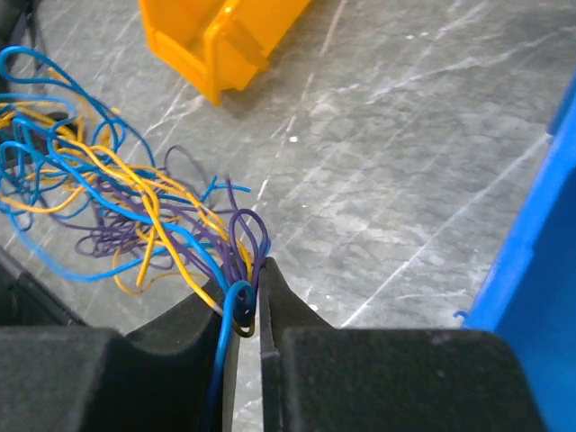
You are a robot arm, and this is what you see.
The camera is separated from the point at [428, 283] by 27.7 centimetres.
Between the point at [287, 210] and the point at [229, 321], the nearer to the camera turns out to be the point at [229, 321].
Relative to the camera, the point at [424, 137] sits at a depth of 29.6 centimetres.
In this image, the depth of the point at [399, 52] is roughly 31.5 centimetres.
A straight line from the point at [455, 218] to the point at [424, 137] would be 6.5 centimetres long.
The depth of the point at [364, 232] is 30.1 centimetres.
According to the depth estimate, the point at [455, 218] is 27.8 centimetres from the camera.
